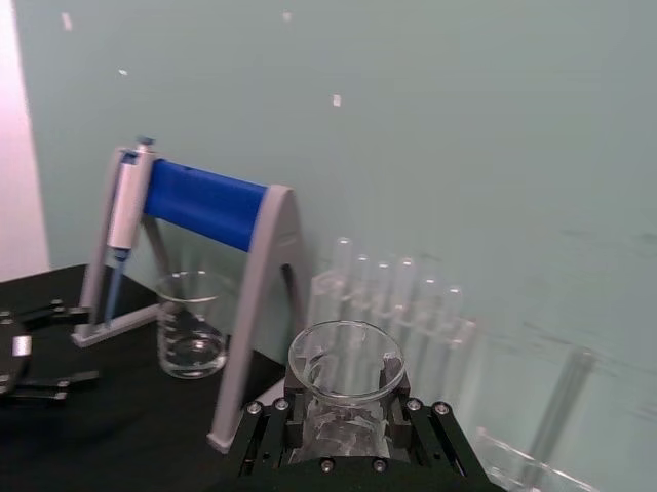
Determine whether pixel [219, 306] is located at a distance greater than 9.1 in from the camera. Yes
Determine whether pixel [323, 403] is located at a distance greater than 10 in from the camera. No
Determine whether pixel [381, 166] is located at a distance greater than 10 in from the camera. Yes
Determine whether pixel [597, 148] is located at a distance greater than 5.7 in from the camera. Yes
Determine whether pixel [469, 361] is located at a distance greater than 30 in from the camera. No
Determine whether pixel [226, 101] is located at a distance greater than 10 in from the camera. Yes
